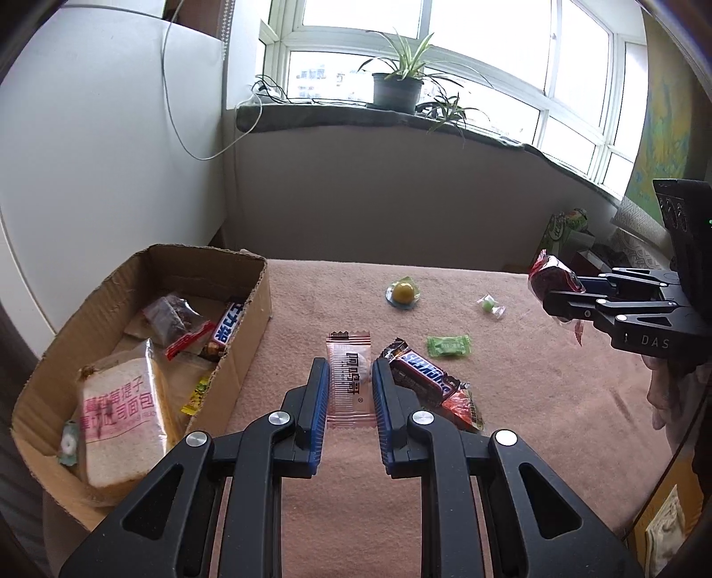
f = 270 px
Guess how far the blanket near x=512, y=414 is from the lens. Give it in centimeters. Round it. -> Close to 21 cm.
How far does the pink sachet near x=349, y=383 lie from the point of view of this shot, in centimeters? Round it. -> 12 cm, roughly.
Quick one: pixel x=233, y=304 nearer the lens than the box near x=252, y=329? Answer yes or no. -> No
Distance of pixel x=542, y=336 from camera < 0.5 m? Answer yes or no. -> Yes
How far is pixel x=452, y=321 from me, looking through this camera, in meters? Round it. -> I'd say 0.30 m.
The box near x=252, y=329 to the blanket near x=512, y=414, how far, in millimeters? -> About 245 mm apart.
